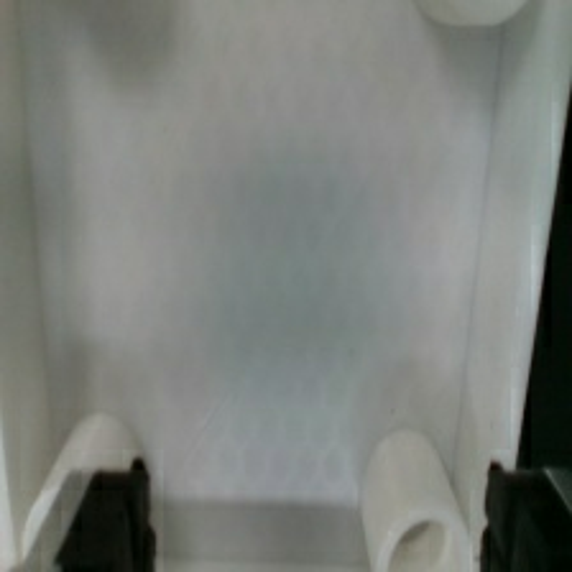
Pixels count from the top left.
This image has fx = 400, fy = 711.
Input: I want to know how far the spot at pixel (397,167) is from the camera. Answer in a sentence.
Output: The z-distance from the camera to the spot at pixel (397,167) is 13.8 cm.
Input: Estimate depth: the spot at pixel (445,391). Answer in a sentence.
Output: The depth of the spot at pixel (445,391) is 15.4 cm.
Input: How distant is the spot at pixel (445,391) from the spot at pixel (236,287)? Answer in a sentence.
Output: distance from the spot at pixel (236,287) to the spot at pixel (445,391) is roughly 8.2 cm
